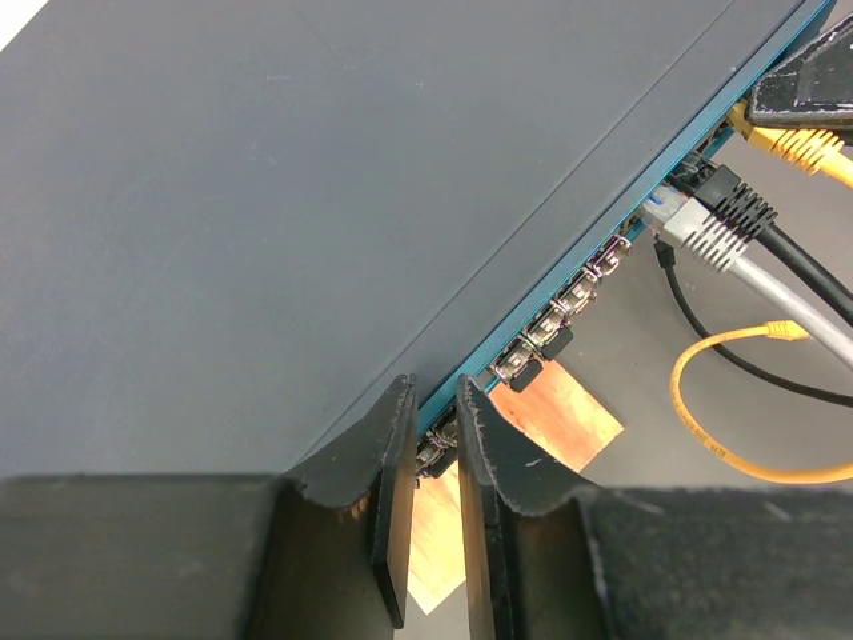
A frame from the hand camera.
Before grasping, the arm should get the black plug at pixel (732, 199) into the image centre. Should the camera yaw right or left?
right
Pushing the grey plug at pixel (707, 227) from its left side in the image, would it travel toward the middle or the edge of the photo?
the edge
